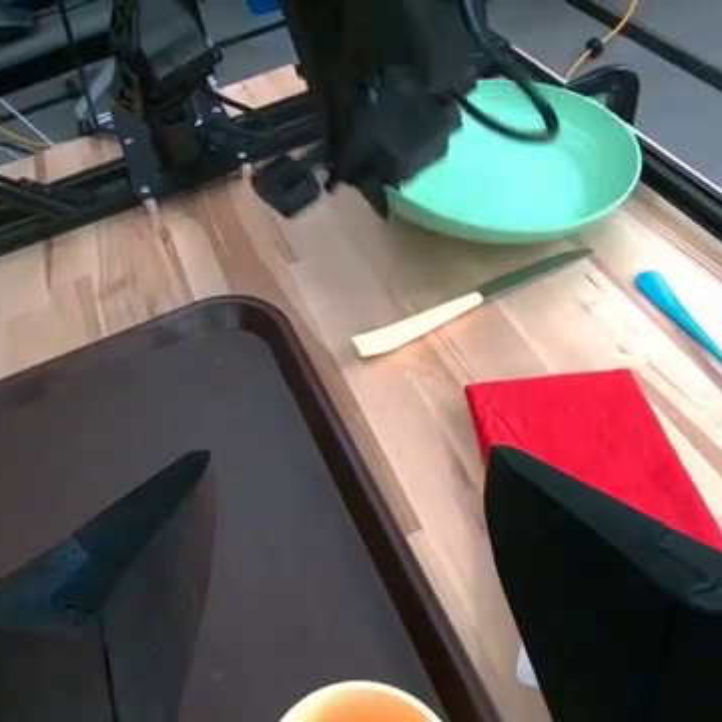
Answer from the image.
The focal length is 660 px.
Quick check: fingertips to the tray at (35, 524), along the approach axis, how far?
29.7 centimetres
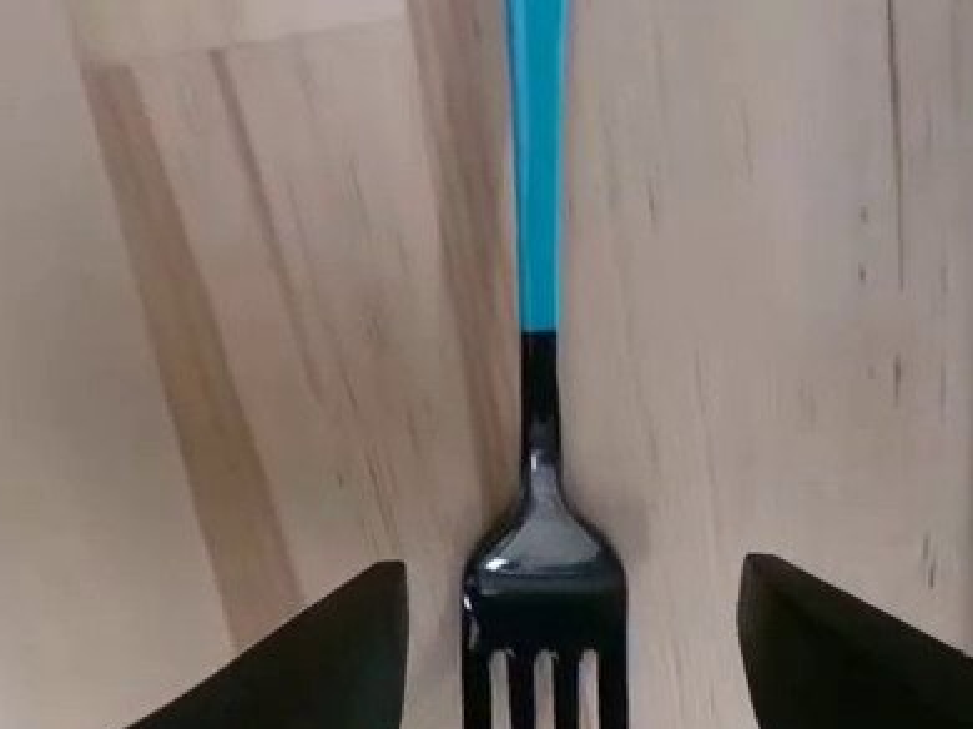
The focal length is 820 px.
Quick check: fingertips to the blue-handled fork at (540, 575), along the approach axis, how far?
1.0 centimetres
